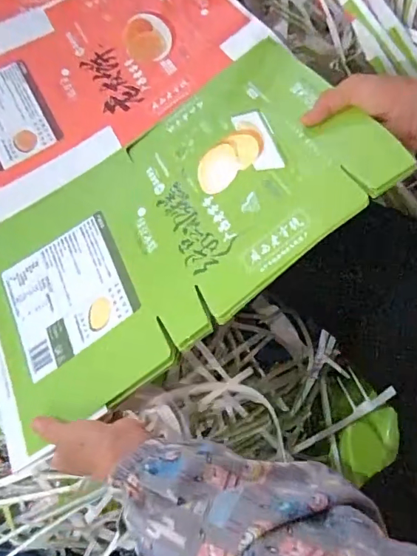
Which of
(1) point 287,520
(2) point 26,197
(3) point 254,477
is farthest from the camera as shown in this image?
(2) point 26,197

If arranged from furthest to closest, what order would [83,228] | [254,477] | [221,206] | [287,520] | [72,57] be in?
[72,57] > [83,228] > [221,206] > [254,477] > [287,520]

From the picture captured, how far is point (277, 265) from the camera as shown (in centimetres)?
39.4

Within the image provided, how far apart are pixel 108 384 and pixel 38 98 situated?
43.6 centimetres

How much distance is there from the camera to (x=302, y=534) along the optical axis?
0.284 m

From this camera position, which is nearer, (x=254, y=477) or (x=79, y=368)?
(x=254, y=477)

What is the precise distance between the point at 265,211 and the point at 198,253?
0.260 ft

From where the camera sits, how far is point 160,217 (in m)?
0.509

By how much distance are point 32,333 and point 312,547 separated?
1.218ft

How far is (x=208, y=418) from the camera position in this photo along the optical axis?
59.2 centimetres

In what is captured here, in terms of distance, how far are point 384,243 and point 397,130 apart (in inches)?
6.44

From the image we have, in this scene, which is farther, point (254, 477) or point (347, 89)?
point (347, 89)

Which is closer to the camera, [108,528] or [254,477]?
[254,477]

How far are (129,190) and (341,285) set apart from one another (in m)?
0.292

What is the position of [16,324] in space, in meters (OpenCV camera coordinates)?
(-0.222, 0.054, 0.526)

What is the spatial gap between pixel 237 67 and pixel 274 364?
15.07 inches

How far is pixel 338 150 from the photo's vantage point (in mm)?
410

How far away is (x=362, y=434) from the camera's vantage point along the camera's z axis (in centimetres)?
54.2

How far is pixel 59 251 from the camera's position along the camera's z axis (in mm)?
556

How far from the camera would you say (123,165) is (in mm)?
575

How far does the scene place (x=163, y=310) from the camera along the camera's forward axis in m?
0.447

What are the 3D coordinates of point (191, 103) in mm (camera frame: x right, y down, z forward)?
(-21, -215, 568)

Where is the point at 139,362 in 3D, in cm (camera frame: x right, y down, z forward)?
(-6.7, 8.4, 44.0)
